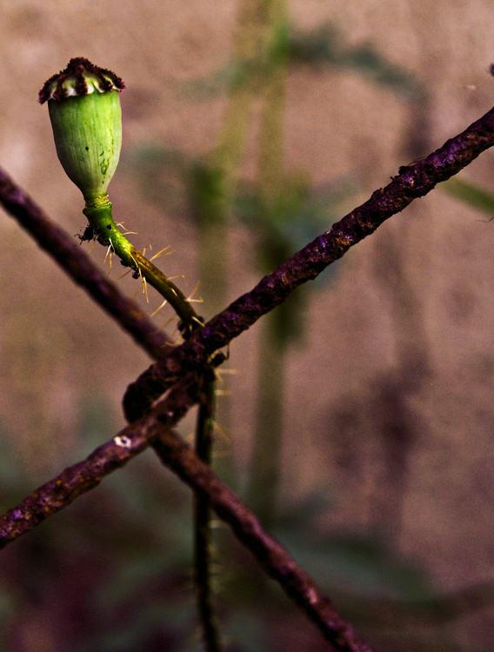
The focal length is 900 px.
Input: Tell me the distance from the camera to the thorny stem at (138, 260). Measure in centimetres. Leave out the unit.
Output: 10.9
Input: Need the camera-distance difference: the surface at (131, 404) minus the surface at (78, 132). Measure in centimetres. Leave out the unit.
Output: 2.3
Input: How far into the scene is the green poppy seed pod, counting from the camera in centimetres? Leave out the unit.
Output: 10.6
Input: I want to know how far the surface at (97, 194) is from the camera. Measure in centimetres. Leave out the unit.
Output: 10.9
Input: How far does the camera sit from the surface at (71, 481) in centimetres? Leave out the unit.
Output: 11.7
